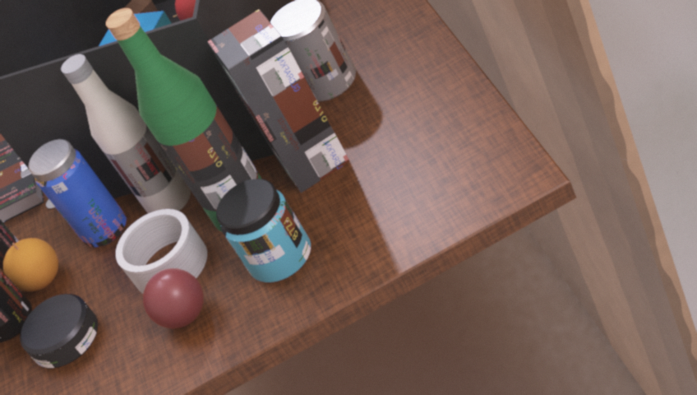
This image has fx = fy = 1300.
* **the box at pixel (279, 99) distance to camera:** 1.43 m.
* **sensor-to-bottle at pixel (127, 141) distance:** 1.49 m.
* **sensor-to-pixel (5, 239) distance:** 1.60 m.
* **the jar at pixel (77, 192) camera distance:** 1.52 m.
* **pixel (295, 213) camera depth:** 1.49 m.
* **distance camera to pixel (182, 0):** 1.76 m.
* **pixel (50, 36) depth estimate:** 1.74 m.
* **measured distance the jar at pixel (77, 192) to the box at pixel (279, 99):** 0.28 m.
